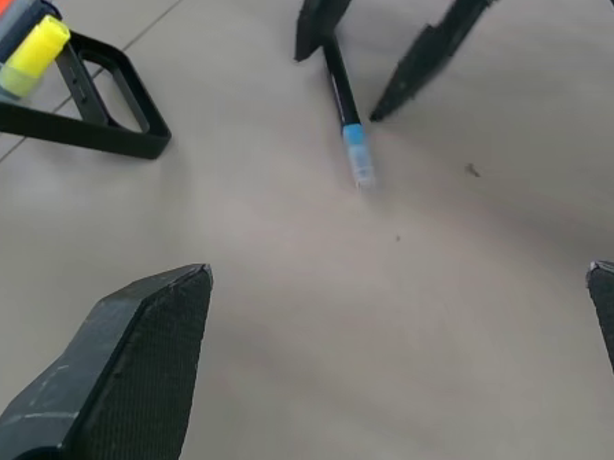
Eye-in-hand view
> Please compare the spot at pixel column 298, row 92 and the spot at pixel column 392, row 227 and say which is nearer to the camera.
The spot at pixel column 392, row 227
> I'd like the distance from the camera to the blue-tipped pen at column 346, row 120. Roughly is fine.
261 mm
> What's the range from the camera to the spot at pixel column 491, row 212? Roughly is fine.
232 mm
> How far is the blue-tipped pen at column 346, row 120 from the spot at pixel column 491, row 212? Roughly is fine.
81 mm
> Tell me if the spot at pixel column 165, row 328 is nearer to the camera than 100 mm.
Yes
> Let me know how far beyond the spot at pixel column 110, row 191 the spot at pixel column 146, row 19 sits along the viewing direction. Roughly is fine.
63 mm
> distance from camera to the spot at pixel column 404, row 202? Roughly is fine.
240 mm
